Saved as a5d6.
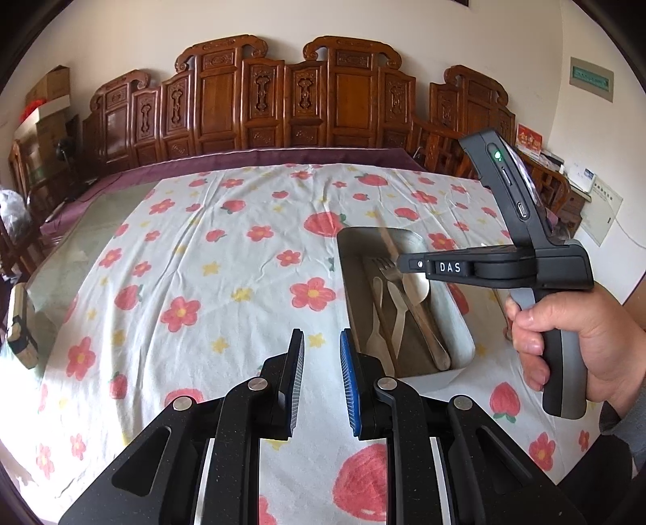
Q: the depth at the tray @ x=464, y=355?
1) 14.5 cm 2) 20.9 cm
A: 2
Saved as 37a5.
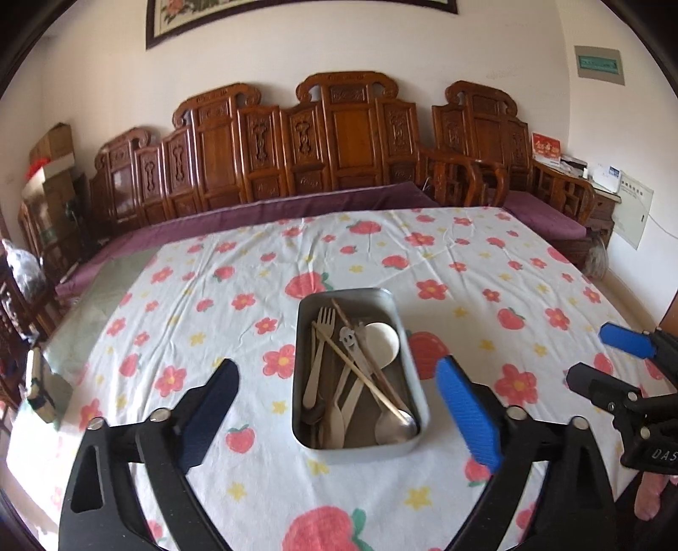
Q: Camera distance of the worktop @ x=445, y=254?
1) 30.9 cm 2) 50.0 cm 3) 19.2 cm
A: 2
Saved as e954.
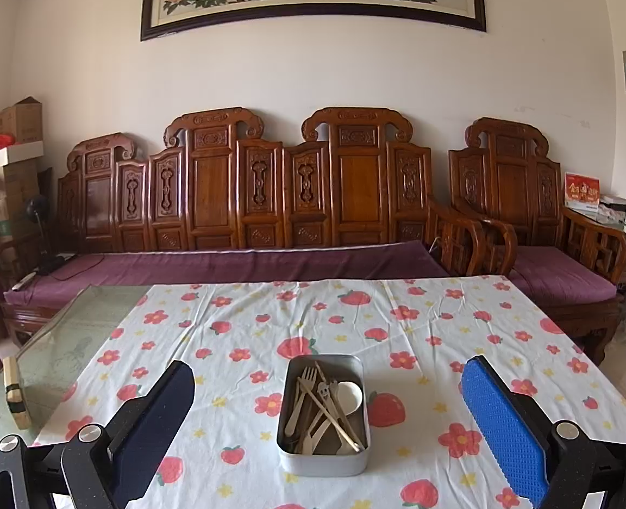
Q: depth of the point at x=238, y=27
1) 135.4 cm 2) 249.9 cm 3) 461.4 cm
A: 1
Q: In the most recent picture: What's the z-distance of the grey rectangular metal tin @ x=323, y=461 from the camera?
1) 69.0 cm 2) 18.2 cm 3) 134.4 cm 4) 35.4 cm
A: 4
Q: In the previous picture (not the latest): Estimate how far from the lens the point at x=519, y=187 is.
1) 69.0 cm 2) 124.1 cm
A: 2
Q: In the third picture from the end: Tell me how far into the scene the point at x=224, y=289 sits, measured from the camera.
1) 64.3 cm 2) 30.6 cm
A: 2
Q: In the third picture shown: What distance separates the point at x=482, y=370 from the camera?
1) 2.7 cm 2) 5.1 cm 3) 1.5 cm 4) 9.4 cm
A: 4
